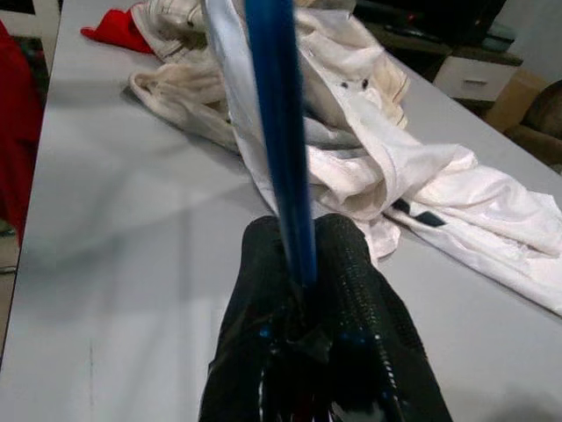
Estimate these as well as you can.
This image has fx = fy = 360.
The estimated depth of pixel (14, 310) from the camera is 186 mm.
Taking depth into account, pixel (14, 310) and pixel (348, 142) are 265 mm apart.
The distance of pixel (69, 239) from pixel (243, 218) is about 126 mm.
